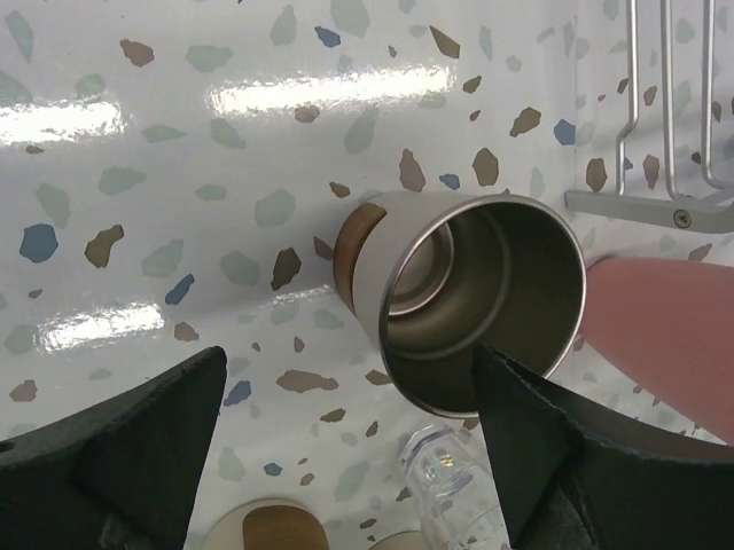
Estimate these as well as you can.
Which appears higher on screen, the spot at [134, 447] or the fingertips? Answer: The fingertips are higher in the shot.
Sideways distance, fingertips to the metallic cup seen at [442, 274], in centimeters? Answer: Best guess: 4.3 cm right.
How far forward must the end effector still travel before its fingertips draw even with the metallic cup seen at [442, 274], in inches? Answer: Approximately 2.8 in.
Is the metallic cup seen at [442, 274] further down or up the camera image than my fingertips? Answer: In the camera image, the metallic cup seen at [442, 274] appears further up.
